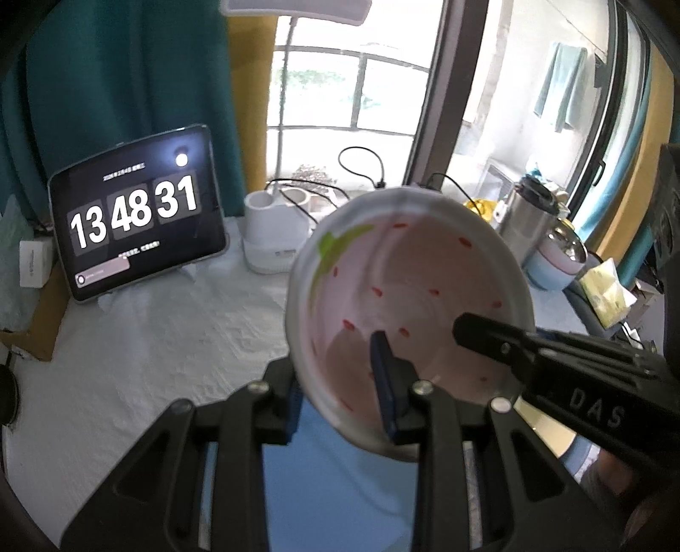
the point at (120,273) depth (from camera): 25 cm.
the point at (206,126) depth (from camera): 26 cm.
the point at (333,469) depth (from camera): 17 cm.
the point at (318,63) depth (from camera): 133 cm.
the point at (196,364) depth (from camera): 22 cm.
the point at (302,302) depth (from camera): 9 cm.
